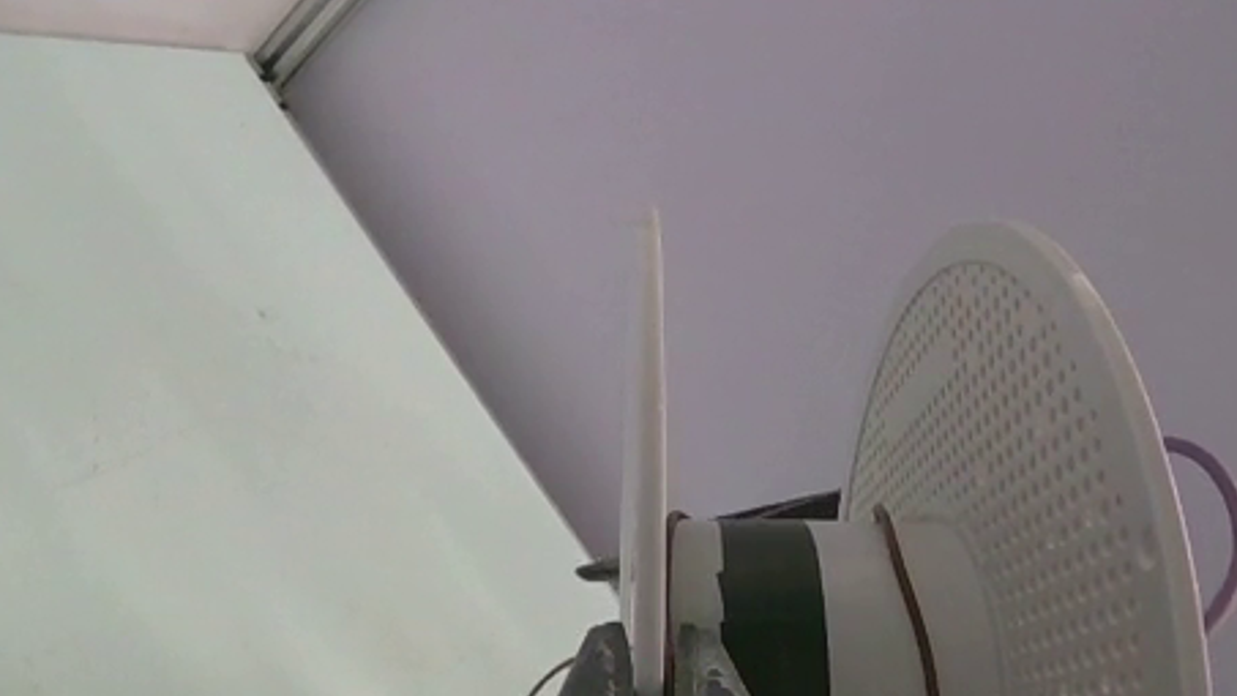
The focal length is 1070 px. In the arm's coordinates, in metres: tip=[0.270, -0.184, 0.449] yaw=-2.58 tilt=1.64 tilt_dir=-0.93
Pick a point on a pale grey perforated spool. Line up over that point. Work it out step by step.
Pale grey perforated spool: pixel (1011, 435)
Going straight down, the gripper lands: below the picture
Offset right in the picture ~ 0.051 m
Offset up in the picture ~ 0.052 m
Picture right, in the arm's axes = (cos(yaw), sin(yaw)) = (cos(-2.58), sin(-2.58)) = (-0.846, -0.533)
Picture up, in the arm's axes = (-sin(yaw), cos(yaw)) = (0.533, -0.846)
Move = offset right * picture right + offset up * picture up = 0.051 * (-0.846, -0.533) + 0.052 * (0.533, -0.846) = (-0.015, -0.071) m
New position = tip + move = (0.270, -0.184) + (-0.015, -0.071) = (0.255, -0.255) m
Length of the move = sqrt((-0.015)**2 + (-0.071)**2) = 0.073 m
Lined up to begin with (within 0.02 m)? 0.073 >= 0.02, so no
